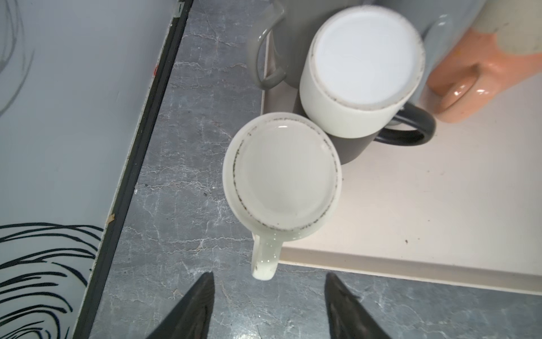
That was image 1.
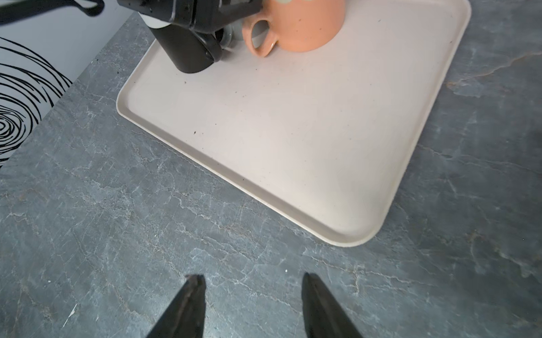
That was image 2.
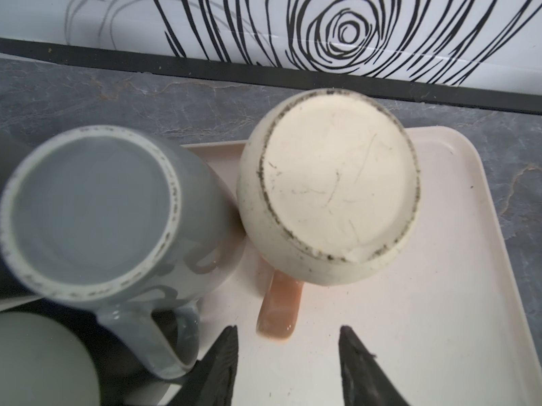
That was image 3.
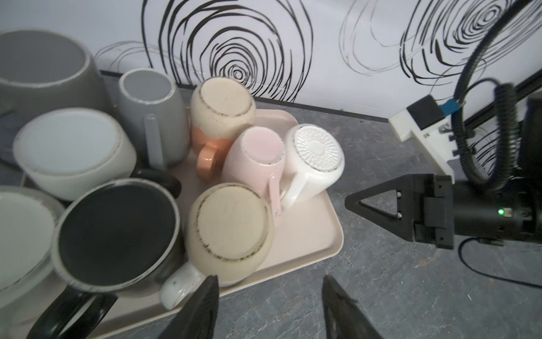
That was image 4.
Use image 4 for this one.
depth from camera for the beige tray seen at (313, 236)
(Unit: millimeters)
298 millimeters
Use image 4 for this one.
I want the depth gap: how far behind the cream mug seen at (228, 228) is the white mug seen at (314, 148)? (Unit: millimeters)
93 millimeters
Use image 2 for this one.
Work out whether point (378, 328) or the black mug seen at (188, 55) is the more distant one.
the black mug seen at (188, 55)
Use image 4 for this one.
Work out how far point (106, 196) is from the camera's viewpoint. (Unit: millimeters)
153 millimeters
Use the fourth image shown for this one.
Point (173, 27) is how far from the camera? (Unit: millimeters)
330 millimeters
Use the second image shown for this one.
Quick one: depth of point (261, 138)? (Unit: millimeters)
256 millimeters
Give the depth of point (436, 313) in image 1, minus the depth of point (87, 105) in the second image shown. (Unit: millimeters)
-180 millimeters
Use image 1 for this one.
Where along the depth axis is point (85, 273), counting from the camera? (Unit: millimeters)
263 millimeters
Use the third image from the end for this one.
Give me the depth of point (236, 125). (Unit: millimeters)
270 millimeters
